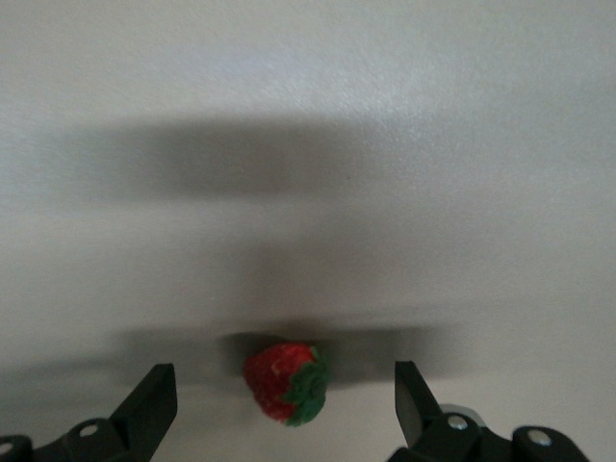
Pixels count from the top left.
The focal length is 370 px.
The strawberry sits 0.02 metres from the gripper's fingertips.
